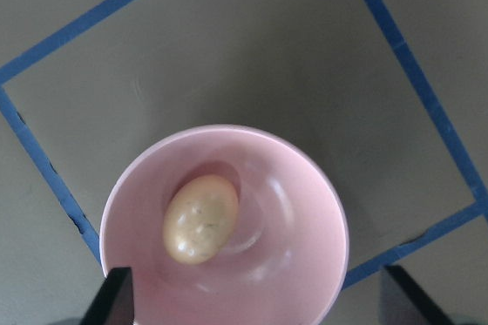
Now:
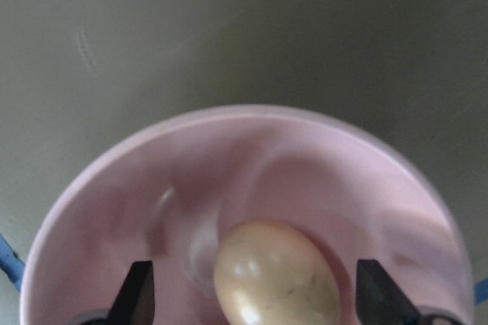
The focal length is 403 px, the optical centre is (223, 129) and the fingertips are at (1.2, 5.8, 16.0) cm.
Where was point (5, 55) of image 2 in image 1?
[90, 92]
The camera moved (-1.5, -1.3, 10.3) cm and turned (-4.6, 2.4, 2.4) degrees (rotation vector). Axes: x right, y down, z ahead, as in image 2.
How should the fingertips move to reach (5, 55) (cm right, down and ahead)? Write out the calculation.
Same point in image 1: (90, 92)
Lens distortion: small
Without the rotation = (90, 92) rotated by (4.6, -2.4, -2.4) degrees = (67, 64)
Shift in x = 67 - 5 = 62 px
Pixels from centre = 67 - 223 = -156 px
Depth = (focal length * move right - pixels from centre * move ahead) / shift = (403 * (-1.5) - (-156) * 10.3) / 62 = (-604.5 - (-1606.8)) / 62 = 1002.3 / 62 = 16.2 cm
Right of the camera = (x - centre x) * depth / focal length = (5 - 223) * 16.2 / 403 = -8.8 cm
Down from the camera = (y - centre y) * depth / focal length = (55 - 129) * 16.2 / 403 = -3.0 cm
From the fingertips = (right, down, depth) - fingertips = (-8.8, -3.0, 16.2) - (1.2, 5.8, 16.0) = (-10.0, -8.8, 0.2) cm
Between the fingers? no
